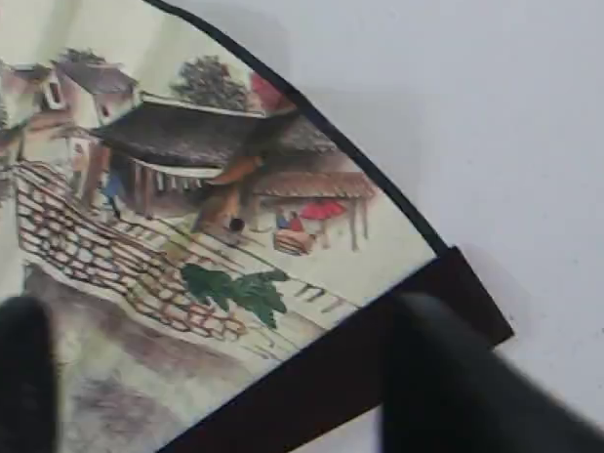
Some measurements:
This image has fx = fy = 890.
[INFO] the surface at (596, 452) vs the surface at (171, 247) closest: the surface at (596, 452)
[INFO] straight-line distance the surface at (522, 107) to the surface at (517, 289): 56 mm
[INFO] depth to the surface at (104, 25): 329 mm
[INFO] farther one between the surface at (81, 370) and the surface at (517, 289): the surface at (81, 370)
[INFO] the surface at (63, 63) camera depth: 335 mm
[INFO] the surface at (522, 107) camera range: 279 mm
